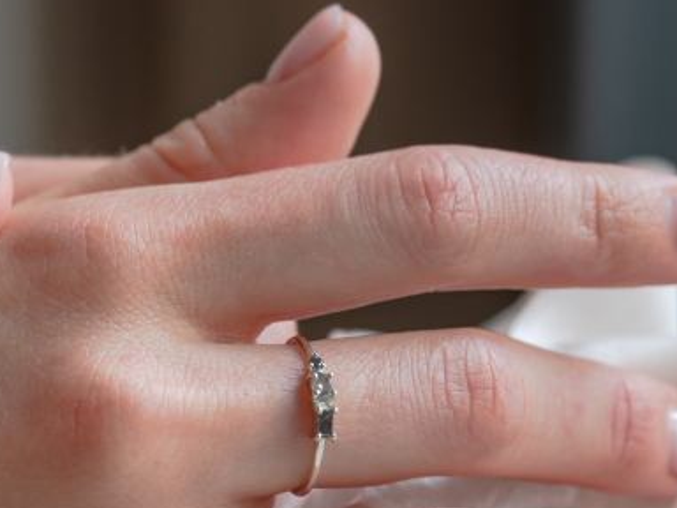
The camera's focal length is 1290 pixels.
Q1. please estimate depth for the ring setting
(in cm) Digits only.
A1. 15.4

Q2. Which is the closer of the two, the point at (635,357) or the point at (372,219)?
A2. point at (372,219)

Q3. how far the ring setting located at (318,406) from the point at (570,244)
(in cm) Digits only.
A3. 3.8

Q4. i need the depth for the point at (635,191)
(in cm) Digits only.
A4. 16.4

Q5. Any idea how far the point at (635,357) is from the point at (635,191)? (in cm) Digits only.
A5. 2.8

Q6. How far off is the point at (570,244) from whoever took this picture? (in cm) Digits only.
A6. 16.1

